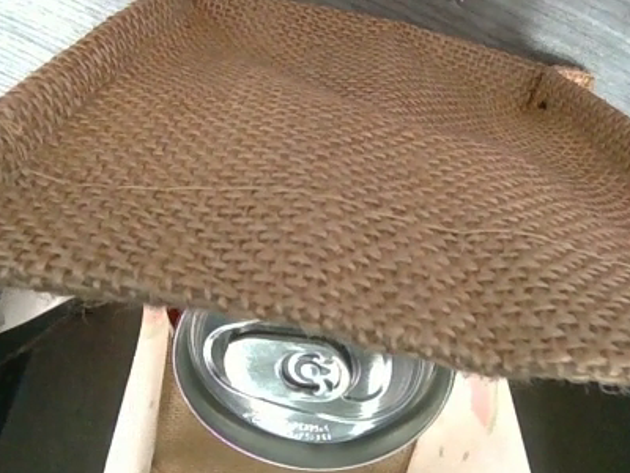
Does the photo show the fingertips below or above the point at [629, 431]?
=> above
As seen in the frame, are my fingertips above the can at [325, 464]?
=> yes
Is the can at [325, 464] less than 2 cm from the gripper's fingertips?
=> no
